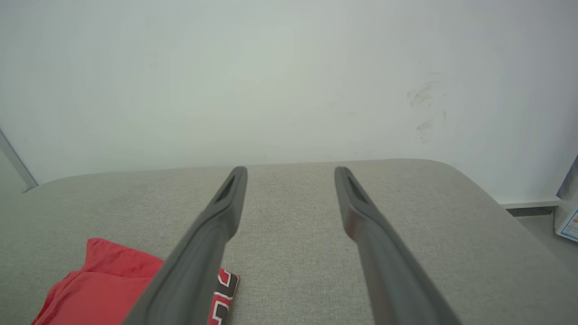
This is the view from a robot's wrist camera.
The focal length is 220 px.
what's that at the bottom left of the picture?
a crumpled red cloth
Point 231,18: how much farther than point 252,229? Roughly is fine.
217 millimeters
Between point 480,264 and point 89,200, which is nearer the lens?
point 480,264
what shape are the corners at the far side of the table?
the far corners of the table are rounded.
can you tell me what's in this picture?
two dark gripper fingers reach over a grey table against a pale wall, with a red cloth with a black and white patterned edge lying at the lower left.
